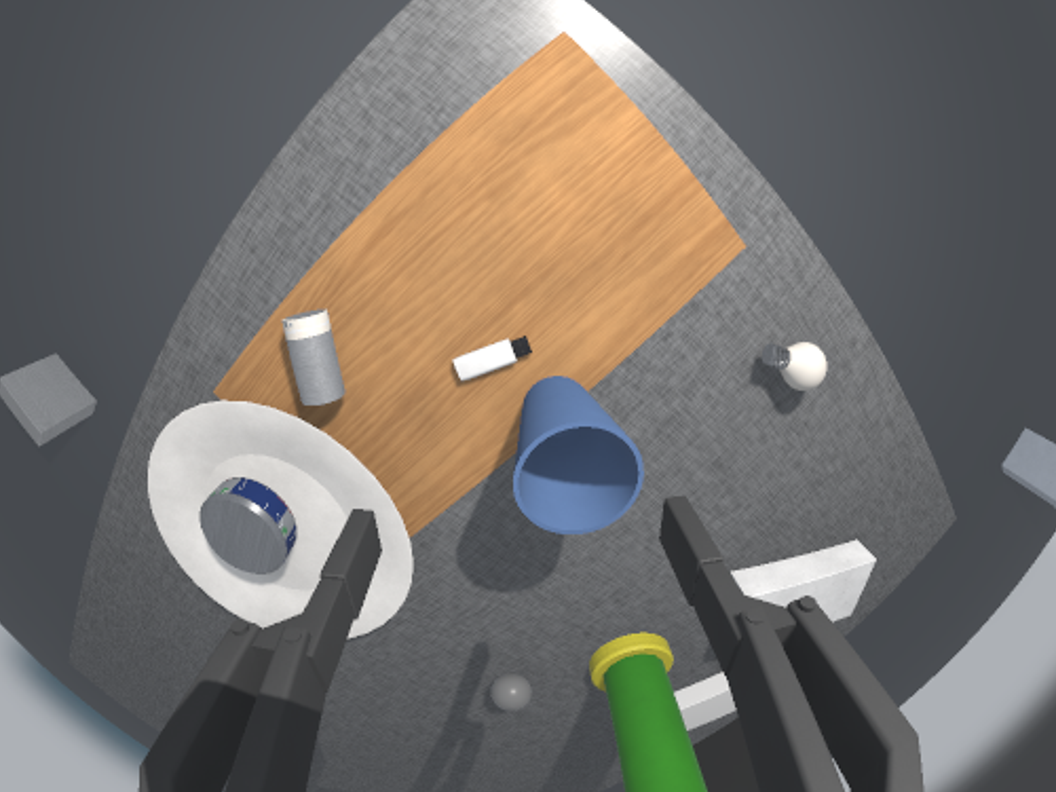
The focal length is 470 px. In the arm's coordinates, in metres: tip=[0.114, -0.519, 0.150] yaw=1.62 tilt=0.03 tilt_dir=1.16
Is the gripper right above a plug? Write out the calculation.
Plug: at (491, 357)
Spot straight below the gripper: (506, 363)
Error right in the picture ≈ -0.011 m
Error up in the picture ≈ 0.005 m
Picture right, in the arm's axes = (cos(yaw), sin(yaw)) = (cos(1.62), sin(1.62)) = (-0.049, 0.999)
Picture up, in the arm's axes = (-sin(yaw), cos(yaw)) = (-0.999, -0.049)
Move = error right × picture right + error up × picture up = -0.011 × (-0.049, 0.999) + 0.005 × (-0.999, -0.049) = (-0.004, -0.011) m
New position = tip + move = (0.114, -0.519) + (-0.004, -0.011) = (0.110, -0.530) m
Distance to move = √((-0.004)² + (-0.011)²) = 0.012 m
Lined up (within 0.02 m)? 0.012 < 0.02, so yes
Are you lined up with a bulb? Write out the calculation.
Bulb: at (797, 364)
Spot straight below the gripper: (506, 363)
Error right in the picture ≈ 0.216 m
Error up in the picture ≈ -0.007 m
Picture right, in the arm's axes = (cos(yaw), sin(yaw)) = (cos(1.62), sin(1.62)) = (-0.049, 0.999)
Picture up, in the arm's axes = (-sin(yaw), cos(yaw)) = (-0.999, -0.049)
Move = error right × picture right + error up × picture up = 0.216 × (-0.049, 0.999) + (-0.007) × (-0.999, -0.049) = (-0.004, 0.216) m
New position = tip + move = (0.114, -0.519) + (-0.004, 0.216) = (0.110, -0.303) m
Distance to move = √((-0.004)² + 0.216²) = 0.216 m
Lined up (within 0.02 m)? 0.216 ≥ 0.02, so no
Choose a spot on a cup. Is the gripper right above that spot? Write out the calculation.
Cup: at (573, 461)
Spot straight below the gripper: (506, 363)
Error right in the picture ≈ 0.041 m
Error up in the picture ≈ -0.063 m
Picture right, in the arm's axes = (cos(yaw), sin(yaw)) = (cos(1.62), sin(1.62)) = (-0.049, 0.999)
Picture up, in the arm's axes = (-sin(yaw), cos(yaw)) = (-0.999, -0.049)
Move = error right × picture right + error up × picture up = 0.041 × (-0.049, 0.999) + (-0.063) × (-0.999, -0.049) = (0.061, 0.044) m
New position = tip + move = (0.114, -0.519) + (0.061, 0.044) = (0.175, -0.475) m
Distance to move = √(0.061² + 0.044²) = 0.075 m
Lined up (within 0.02 m)? 0.075 ≥ 0.02, so no
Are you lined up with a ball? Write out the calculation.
Ball: at (512, 691)
Spot straight below the gripper: (506, 363)
Error right in the picture ≈ -0.013 m
Error up in the picture ≈ -0.341 m
Picture right, in the arm's axes = (cos(yaw), sin(yaw)) = (cos(1.62), sin(1.62)) = (-0.049, 0.999)
Picture up, in the arm's axes = (-sin(yaw), cos(yaw)) = (-0.999, -0.049)
Move = error right × picture right + error up × picture up = -0.013 × (-0.049, 0.999) + (-0.341) × (-0.999, -0.049) = (0.341, 0.004) m
New position = tip + move = (0.114, -0.519) + (0.341, 0.004) = (0.455, -0.515) m
Distance to move = √(0.341² + 0.004²) = 0.341 m
Lined up (within 0.02 m)? 0.341 ≥ 0.02, so no
